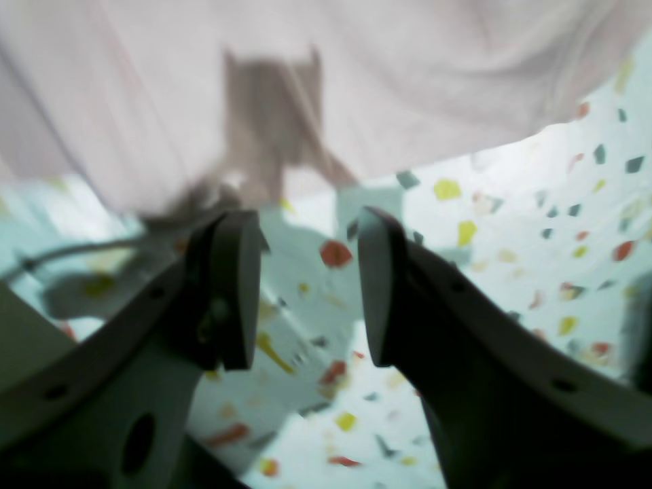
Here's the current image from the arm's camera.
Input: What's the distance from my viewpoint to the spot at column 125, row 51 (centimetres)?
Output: 12.4
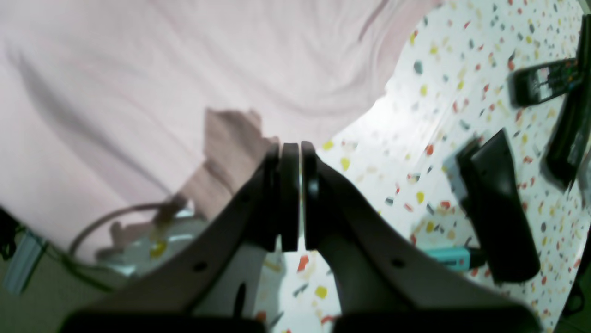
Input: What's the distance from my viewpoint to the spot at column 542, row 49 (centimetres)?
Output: 34.8
